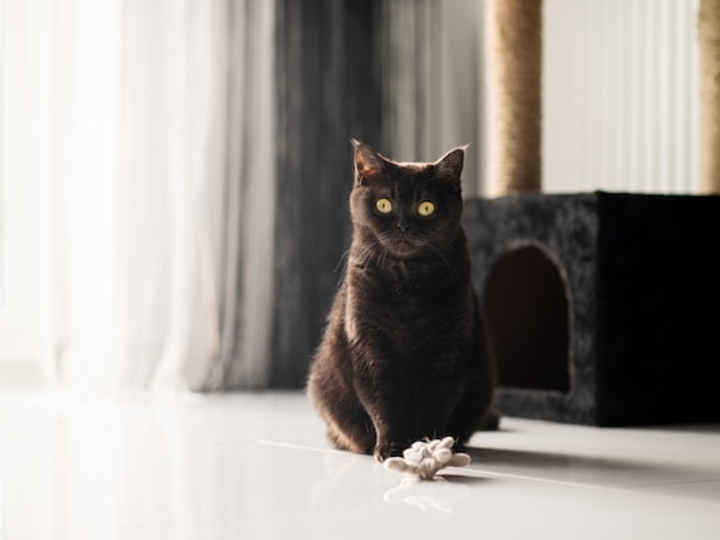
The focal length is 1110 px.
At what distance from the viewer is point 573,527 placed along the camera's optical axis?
3.96 ft

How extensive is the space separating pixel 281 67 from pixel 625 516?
83.2 inches

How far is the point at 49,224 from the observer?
2.72m

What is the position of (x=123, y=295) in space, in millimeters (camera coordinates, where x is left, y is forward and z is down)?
(601, 2833, 64)

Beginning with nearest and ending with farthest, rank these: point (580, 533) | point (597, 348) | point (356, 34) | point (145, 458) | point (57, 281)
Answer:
point (580, 533) < point (145, 458) < point (597, 348) < point (57, 281) < point (356, 34)

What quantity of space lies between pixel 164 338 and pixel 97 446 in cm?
107

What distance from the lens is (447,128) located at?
137 inches

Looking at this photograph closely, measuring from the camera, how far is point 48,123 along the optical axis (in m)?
2.72

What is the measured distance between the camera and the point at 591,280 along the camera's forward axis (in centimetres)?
229

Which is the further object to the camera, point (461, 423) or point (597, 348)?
point (597, 348)

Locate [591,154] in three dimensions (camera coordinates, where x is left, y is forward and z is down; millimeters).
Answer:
(-672, 3231, -335)

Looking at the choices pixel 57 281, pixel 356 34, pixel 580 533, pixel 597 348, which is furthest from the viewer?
pixel 356 34

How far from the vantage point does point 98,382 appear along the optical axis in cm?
276

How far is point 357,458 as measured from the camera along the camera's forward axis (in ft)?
5.65

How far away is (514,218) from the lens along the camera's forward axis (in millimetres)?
2450

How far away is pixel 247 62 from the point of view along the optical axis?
3.09 metres

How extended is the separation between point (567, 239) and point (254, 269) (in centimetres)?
107

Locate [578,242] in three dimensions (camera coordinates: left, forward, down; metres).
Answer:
(-0.46, 2.31, -0.06)

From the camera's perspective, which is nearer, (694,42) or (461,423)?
(461,423)

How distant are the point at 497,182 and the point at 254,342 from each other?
867 millimetres

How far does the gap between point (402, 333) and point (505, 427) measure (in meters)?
0.66

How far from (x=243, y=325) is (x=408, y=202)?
1.52 meters

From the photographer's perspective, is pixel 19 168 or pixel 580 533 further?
pixel 19 168
